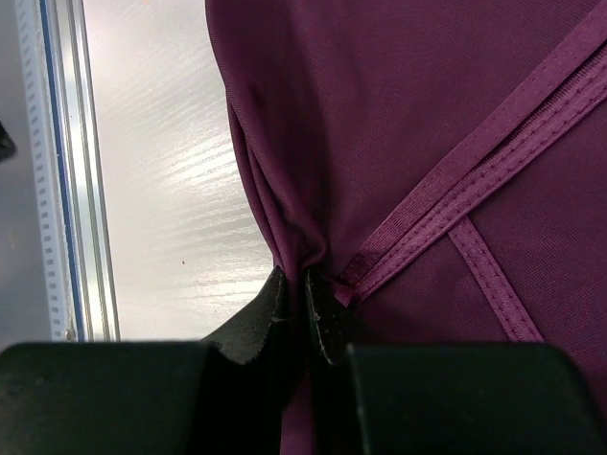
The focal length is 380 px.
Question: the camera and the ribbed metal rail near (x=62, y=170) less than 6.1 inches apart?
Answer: No

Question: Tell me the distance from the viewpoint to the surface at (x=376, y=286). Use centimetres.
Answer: It's 13.0 centimetres away.

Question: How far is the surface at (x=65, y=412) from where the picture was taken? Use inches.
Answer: The camera is 1.2 inches from the surface at (x=65, y=412).

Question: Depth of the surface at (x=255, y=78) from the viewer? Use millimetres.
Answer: 142 millimetres or so.

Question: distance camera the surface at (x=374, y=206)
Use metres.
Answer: About 0.130 metres from the camera.

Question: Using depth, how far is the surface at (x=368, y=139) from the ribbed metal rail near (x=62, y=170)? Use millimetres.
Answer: It comes to 283 millimetres.

